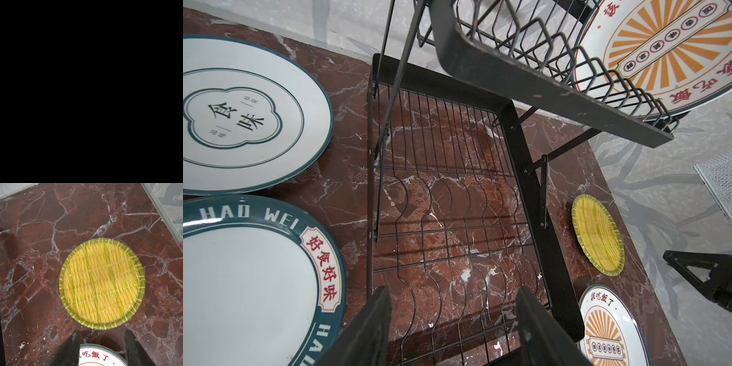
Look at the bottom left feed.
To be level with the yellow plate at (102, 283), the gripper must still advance 5.4 in.
